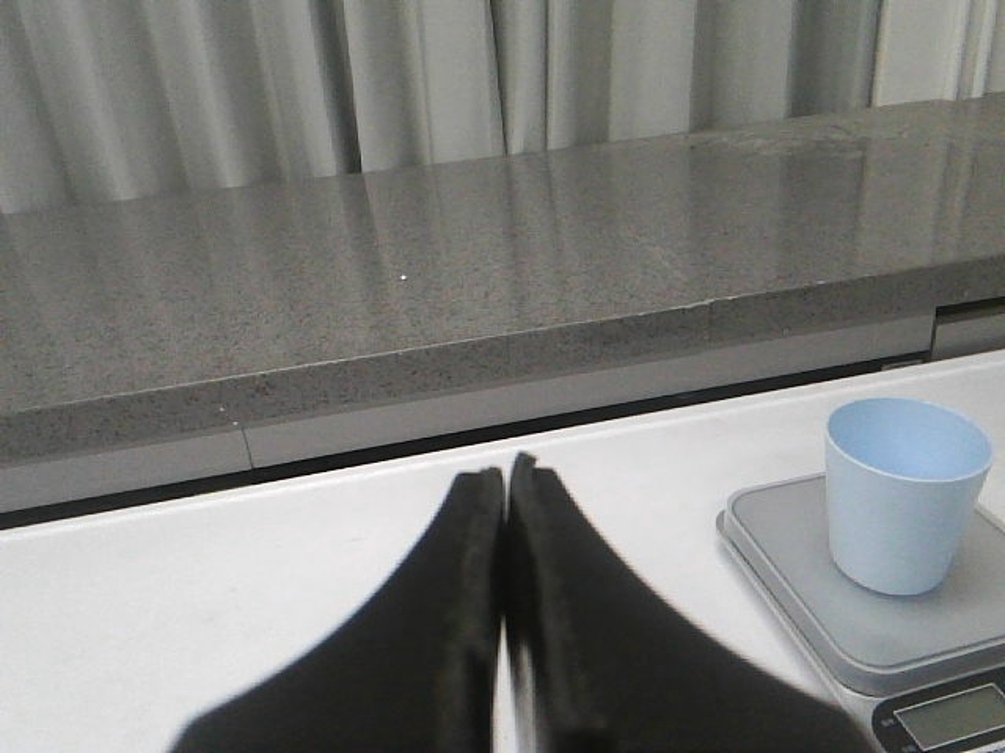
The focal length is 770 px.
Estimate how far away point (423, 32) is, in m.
1.081
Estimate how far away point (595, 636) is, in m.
0.070
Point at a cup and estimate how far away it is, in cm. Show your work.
Position in the image: (908, 461)
Endpoints: (909, 399), (909, 593)
Size in the image = 593 - 399 = 194 px
Actual size ~ 10.1 cm
Distance from the camera = focal length * actual size / size in the image = 770 * 10.1 / 194 = 40.1 cm
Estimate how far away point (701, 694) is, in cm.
6.1
